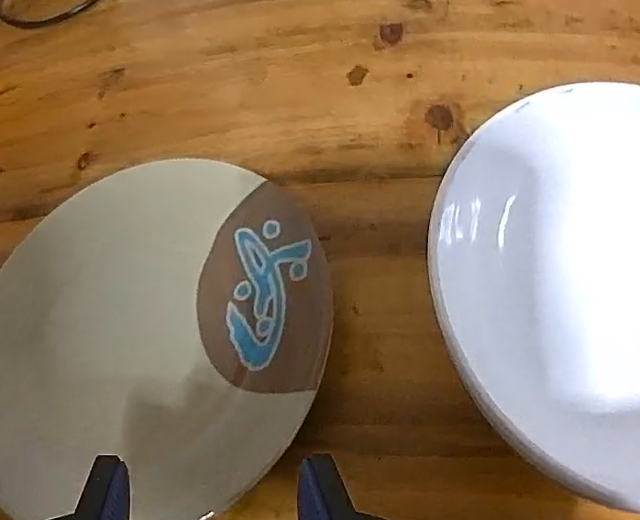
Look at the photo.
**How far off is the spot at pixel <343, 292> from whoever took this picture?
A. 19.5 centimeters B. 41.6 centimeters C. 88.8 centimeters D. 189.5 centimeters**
A

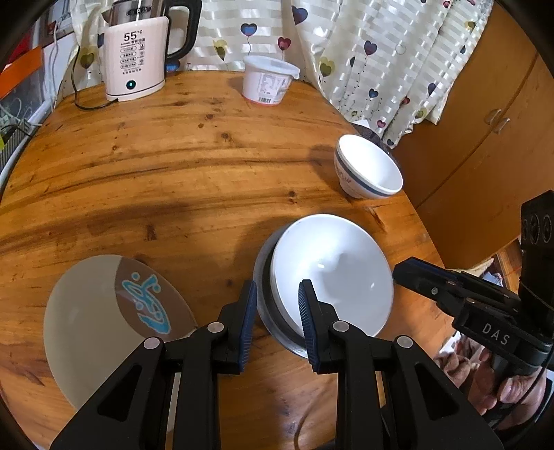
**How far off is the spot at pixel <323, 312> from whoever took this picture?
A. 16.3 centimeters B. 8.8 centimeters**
B

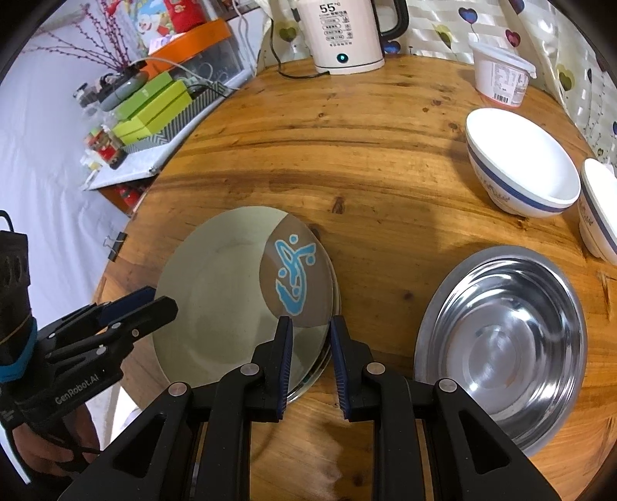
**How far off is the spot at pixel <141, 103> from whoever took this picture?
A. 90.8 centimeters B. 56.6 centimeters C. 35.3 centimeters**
C

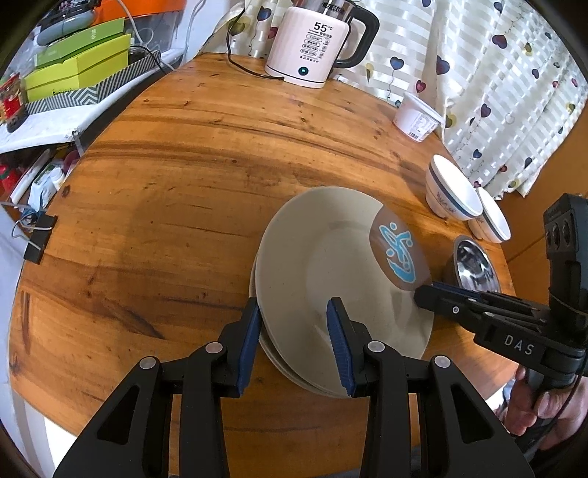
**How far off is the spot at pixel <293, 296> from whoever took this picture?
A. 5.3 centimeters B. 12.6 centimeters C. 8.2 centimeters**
B

